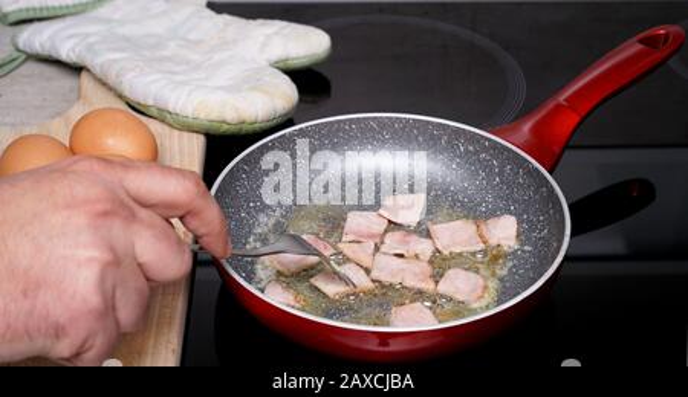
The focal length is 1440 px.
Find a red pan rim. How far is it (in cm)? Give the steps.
Location: (444, 324)
Opposite edges: (211, 193), (566, 245)
Span in the image = √((566 − 211)² + (245 − 193)²) = 359 px
True span ≈ 21.0 cm
Distance from the camera = focal length × true span ÷ span in the image = 1440 × 21.0 ÷ 359 = 84.2 cm
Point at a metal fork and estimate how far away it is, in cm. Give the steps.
Location: (288, 248)
Opposite edges: (191, 246), (355, 283)
Span in the image = √((355 − 191)² + (283 − 246)²) = 168 px
True span ≈ 10.6 cm
Distance from the camera = focal length × true span ÷ span in the image = 1440 × 10.6 ÷ 168 = 90.9 cm
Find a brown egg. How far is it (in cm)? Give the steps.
Location: (113, 136)
Opposite edges: (72, 129), (156, 142)
Span in the image = √((156 − 72)² + (142 − 129)²) = 85 px
True span ≈ 5.7 cm
Distance from the camera = focal length × true span ÷ span in the image = 1440 × 5.7 ÷ 85 = 96.6 cm
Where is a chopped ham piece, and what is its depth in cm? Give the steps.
Location: (340, 284)
Opposite edges: (311, 283), (372, 281)
Span in the image = √((372 − 311)² + (283 − 281)²) = 61 px
True span ≈ 3.9 cm
Distance from the camera = focal length × true span ÷ span in the image = 1440 × 3.9 ÷ 61 = 92.1 cm
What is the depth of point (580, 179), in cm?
101.2
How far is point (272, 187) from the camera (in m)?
0.994
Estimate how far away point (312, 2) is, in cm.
121.2
